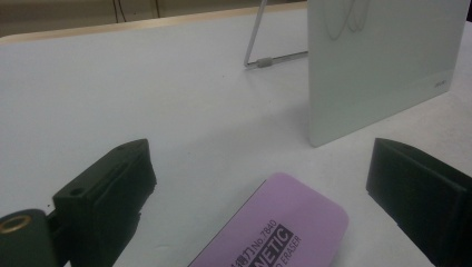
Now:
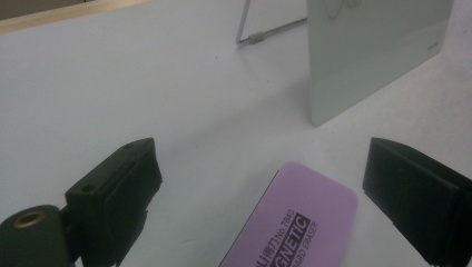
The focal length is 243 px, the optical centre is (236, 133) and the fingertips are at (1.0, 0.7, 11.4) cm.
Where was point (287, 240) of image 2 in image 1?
[264, 251]
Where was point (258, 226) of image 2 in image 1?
[235, 233]
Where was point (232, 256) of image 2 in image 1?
[200, 261]
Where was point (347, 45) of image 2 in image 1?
[349, 68]
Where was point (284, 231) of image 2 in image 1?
[262, 242]
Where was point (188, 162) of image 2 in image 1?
[179, 168]
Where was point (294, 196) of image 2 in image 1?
[279, 206]
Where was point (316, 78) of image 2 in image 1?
[315, 96]
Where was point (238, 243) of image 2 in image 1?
[210, 248]
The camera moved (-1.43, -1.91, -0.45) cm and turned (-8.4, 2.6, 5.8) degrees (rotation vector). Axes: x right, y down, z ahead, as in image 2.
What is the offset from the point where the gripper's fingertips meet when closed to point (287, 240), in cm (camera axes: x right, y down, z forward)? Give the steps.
Same point in image 1: (264, 251)
Lens distortion: small
Corrected for the turn = (264, 251) rotated by (8.4, -2.6, -5.8) degrees = (261, 207)
Parallax in y = 207 - 240 = -33 px
Pixels from centre = 207 - 133 = 74 px
Depth = (focal length * move down - pixels from centre * move ahead) / parallax = (243 * (-1.91) - 74 * (-0.45)) / (-33) = (-464.13 - (-33.3)) / (-33) = -430.83 / (-33) = 13.1 cm
Right of the camera = (x - centre x) * depth / focal length = (287 - 236) * 13.1 / 243 = 2.7 cm
Down from the camera = (y - centre y) * depth / focal length = (240 - 133) * 13.1 / 243 = 5.8 cm
From the fingertips = (right, down, depth) - fingertips = (2.7, 5.8, 13.1) - (1.0, 0.7, 11.4) = (1.7, 5.1, 1.7) cm
Between the fingers? no
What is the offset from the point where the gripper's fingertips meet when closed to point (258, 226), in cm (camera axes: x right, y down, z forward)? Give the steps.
Same point in image 1: (235, 233)
Lens distortion: small
Corrected for the turn = (235, 233) rotated by (8.4, -2.6, -5.8) degrees = (232, 194)
Parallax in y = 194 - 226 = -32 px
Pixels from centre = 194 - 133 = 61 px
Depth = (focal length * move down - pixels from centre * move ahead) / parallax = (243 * (-1.91) - 61 * (-0.45)) / (-32) = (-464.13 - (-27.45)) / (-32) = -436.68 / (-32) = 13.6 cm
Right of the camera = (x - centre x) * depth / focal length = (258 - 236) * 13.6 / 243 = 1.2 cm
Down from the camera = (y - centre y) * depth / focal length = (226 - 133) * 13.6 / 243 = 5.2 cm
From the fingertips = (right, down, depth) - fingertips = (1.2, 5.2, 13.6) - (1.0, 0.7, 11.4) = (0.2, 4.5, 2.2) cm
Between the fingers? no
